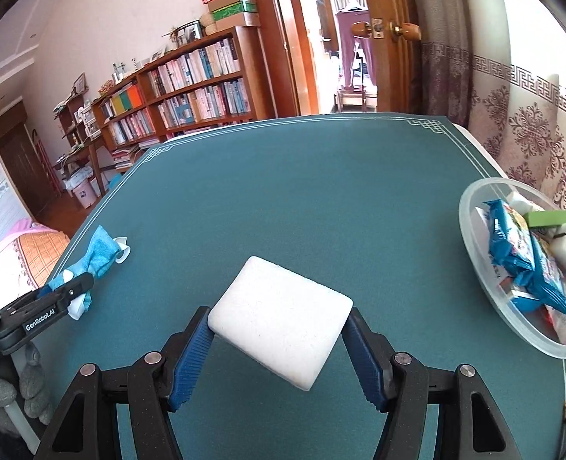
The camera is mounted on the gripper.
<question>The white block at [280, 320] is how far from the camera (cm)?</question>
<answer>9.4</answer>
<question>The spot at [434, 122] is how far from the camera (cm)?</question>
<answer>40.5</answer>
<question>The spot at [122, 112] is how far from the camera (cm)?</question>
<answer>150.1</answer>
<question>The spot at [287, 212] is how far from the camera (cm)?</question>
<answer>26.8</answer>
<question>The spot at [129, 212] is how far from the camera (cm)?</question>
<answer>35.3</answer>
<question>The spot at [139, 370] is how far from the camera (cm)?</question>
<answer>5.7</answer>
